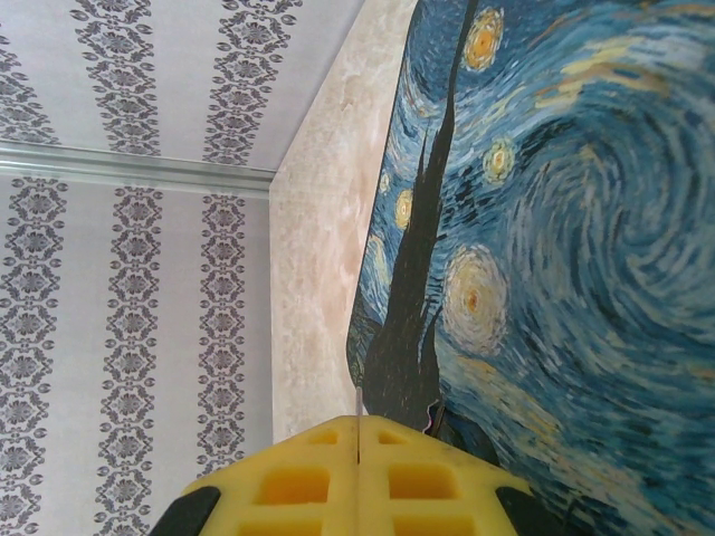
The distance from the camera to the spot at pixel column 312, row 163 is 0.494 m.
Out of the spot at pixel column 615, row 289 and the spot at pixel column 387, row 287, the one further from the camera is the spot at pixel column 387, row 287.
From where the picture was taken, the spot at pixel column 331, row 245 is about 0.422 m away.
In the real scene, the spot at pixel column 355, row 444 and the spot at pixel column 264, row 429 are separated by 0.685 m, point to point.
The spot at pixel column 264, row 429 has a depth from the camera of 0.707 m.
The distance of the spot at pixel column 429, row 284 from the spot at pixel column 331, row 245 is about 0.311 m.
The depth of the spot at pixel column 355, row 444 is 0.077 m.
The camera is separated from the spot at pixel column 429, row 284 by 0.116 m.
